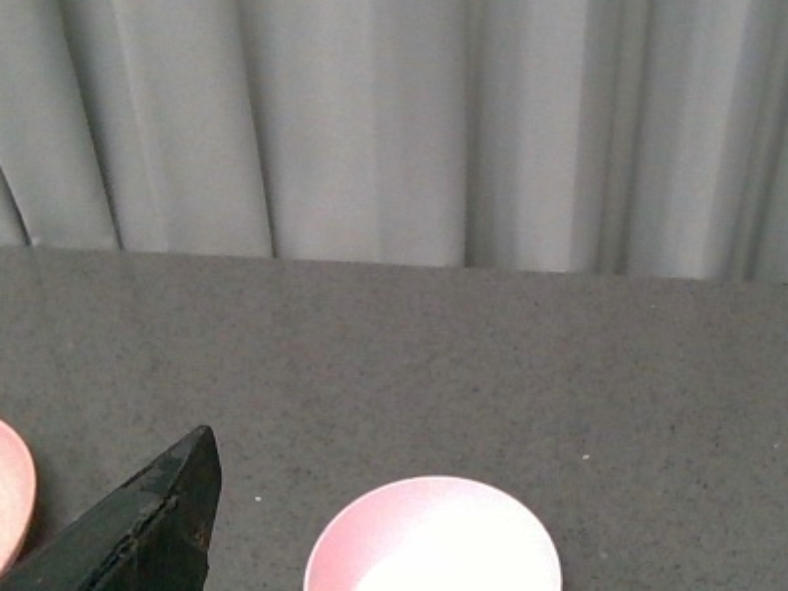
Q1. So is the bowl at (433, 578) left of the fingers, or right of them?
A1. For the bowl at (433, 578), it's left.

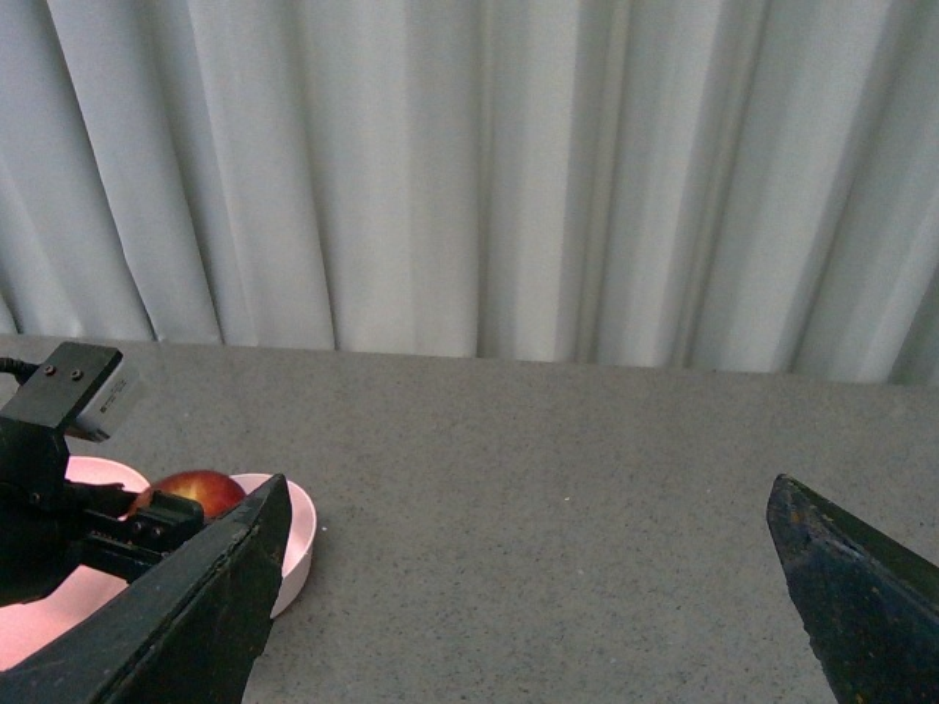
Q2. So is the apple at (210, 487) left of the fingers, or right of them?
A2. For the apple at (210, 487), it's left.

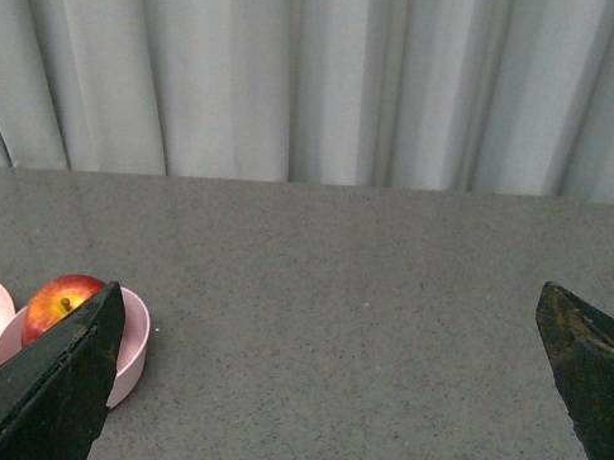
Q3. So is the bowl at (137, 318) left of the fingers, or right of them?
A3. For the bowl at (137, 318), it's left.

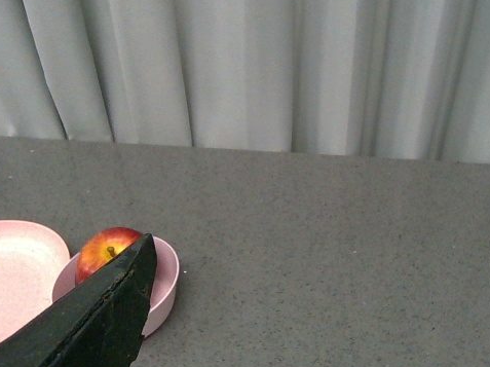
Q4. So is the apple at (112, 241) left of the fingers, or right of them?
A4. For the apple at (112, 241), it's left.

